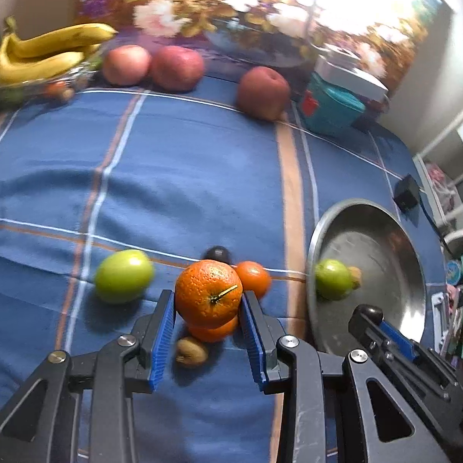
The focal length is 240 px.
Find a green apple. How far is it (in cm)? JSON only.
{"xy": [123, 276], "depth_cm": 16.7}
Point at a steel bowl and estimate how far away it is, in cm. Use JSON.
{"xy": [357, 233], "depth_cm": 26.5}
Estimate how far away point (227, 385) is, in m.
0.18
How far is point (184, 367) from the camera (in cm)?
17.7
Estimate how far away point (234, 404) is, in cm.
17.1
